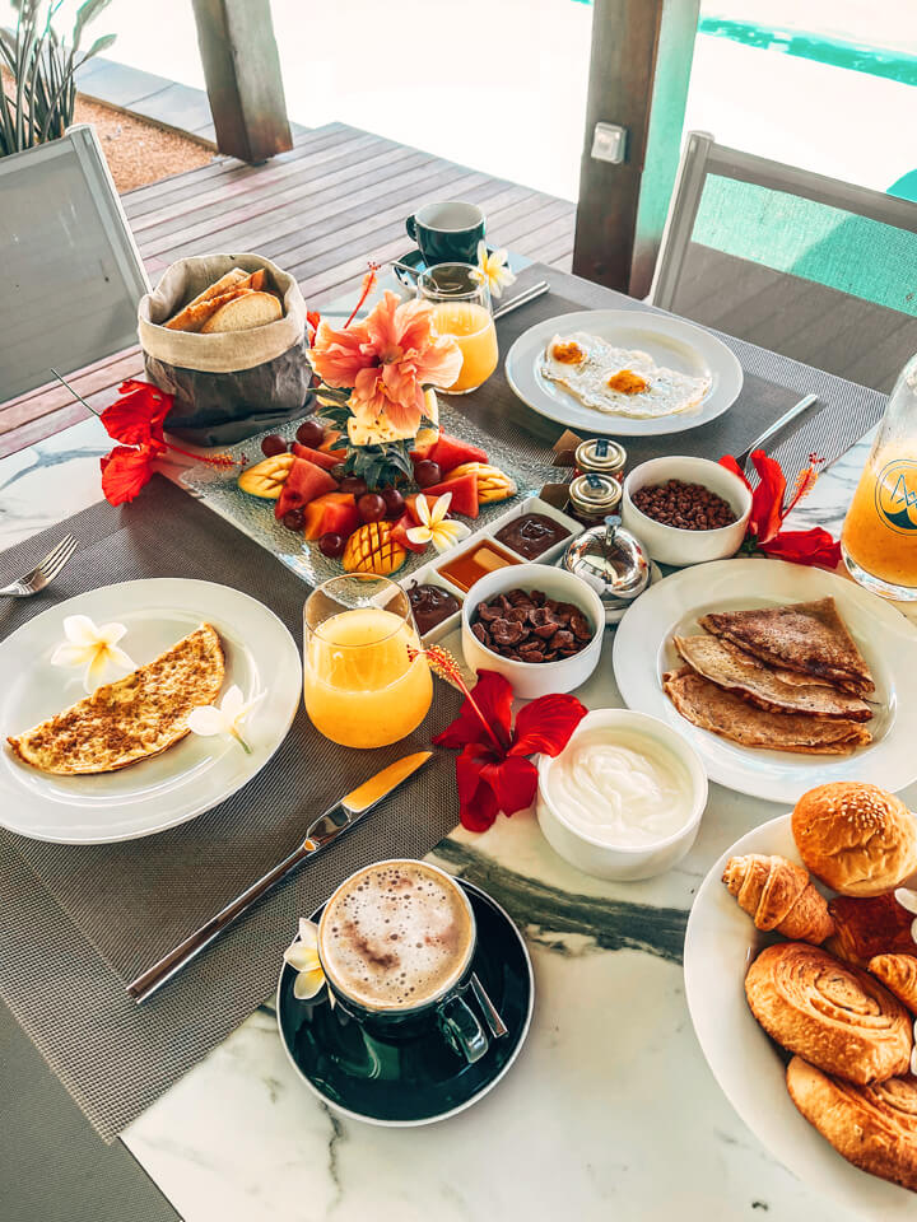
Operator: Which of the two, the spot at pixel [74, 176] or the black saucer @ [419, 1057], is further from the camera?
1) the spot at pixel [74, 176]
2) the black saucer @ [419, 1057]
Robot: 1) the spot at pixel [74, 176]
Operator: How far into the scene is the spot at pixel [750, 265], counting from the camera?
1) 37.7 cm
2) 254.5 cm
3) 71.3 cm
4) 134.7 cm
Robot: 4) 134.7 cm
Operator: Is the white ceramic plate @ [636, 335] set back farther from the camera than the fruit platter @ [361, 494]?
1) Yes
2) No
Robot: 1) Yes
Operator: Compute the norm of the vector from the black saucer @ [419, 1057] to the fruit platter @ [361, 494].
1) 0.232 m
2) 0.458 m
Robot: 2) 0.458 m
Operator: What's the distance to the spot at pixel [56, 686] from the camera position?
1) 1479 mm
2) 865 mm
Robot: 2) 865 mm
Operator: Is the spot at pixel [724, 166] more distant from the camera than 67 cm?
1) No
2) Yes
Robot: 2) Yes
